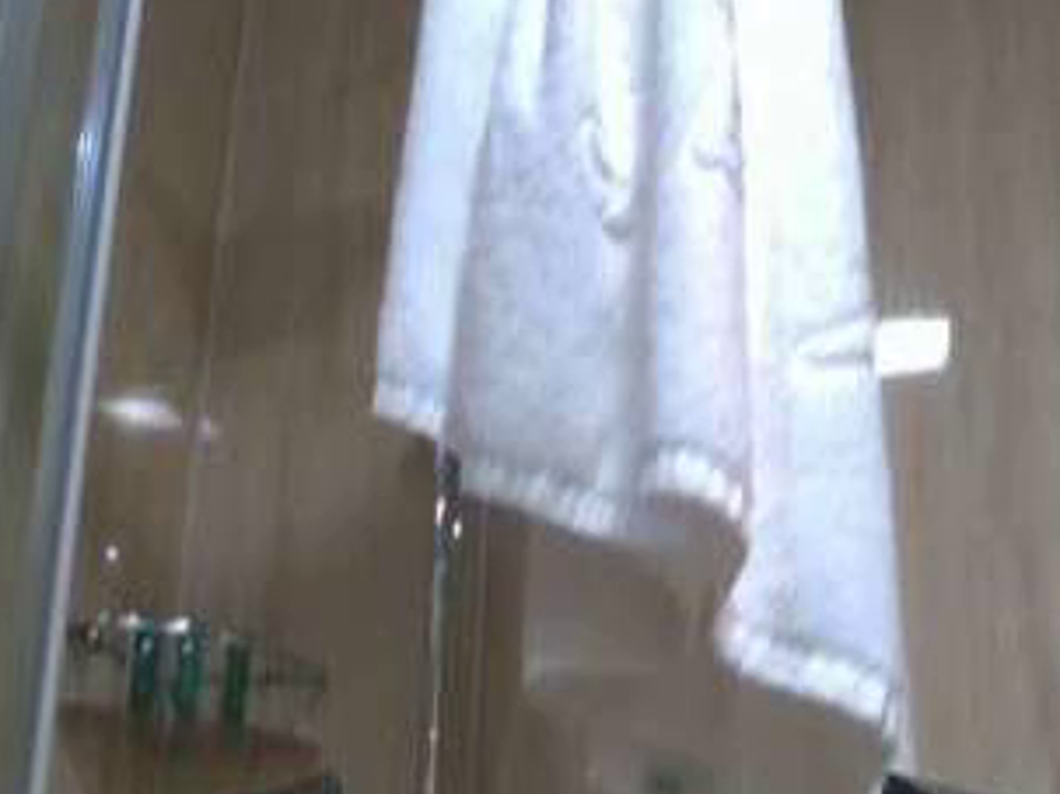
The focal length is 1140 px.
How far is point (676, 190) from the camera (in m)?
0.551
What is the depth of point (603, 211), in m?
0.599
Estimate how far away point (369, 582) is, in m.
1.473
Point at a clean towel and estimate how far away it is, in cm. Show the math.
Location: (627, 306)
Edge pixels: (392, 238), (862, 194)
Apparent span = sqrt((862 - 392)^2 + (238 - 194)^2) = 472 px
True span ≈ 26.2 cm
Depth = focal length * true span / apparent span = 1140 * 26.2 / 472 = 63.3 cm
